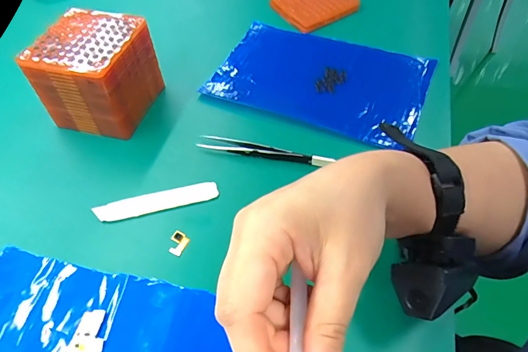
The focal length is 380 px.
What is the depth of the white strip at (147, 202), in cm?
32.2
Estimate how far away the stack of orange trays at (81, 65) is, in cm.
36.7
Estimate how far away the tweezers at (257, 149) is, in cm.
34.7
